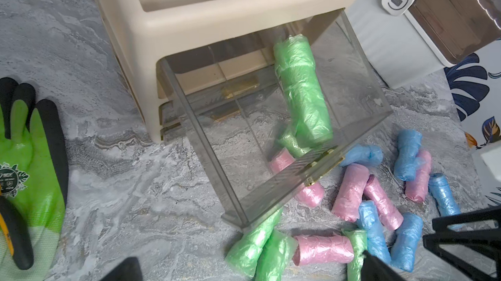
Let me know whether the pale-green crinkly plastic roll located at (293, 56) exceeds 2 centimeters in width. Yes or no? yes
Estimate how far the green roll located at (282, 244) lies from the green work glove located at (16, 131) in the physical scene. 37.1 centimeters
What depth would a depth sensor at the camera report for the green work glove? 28.1 centimeters
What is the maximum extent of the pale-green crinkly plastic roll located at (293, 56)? 10.5 centimeters
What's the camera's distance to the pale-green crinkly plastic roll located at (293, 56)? 22.8 centimeters
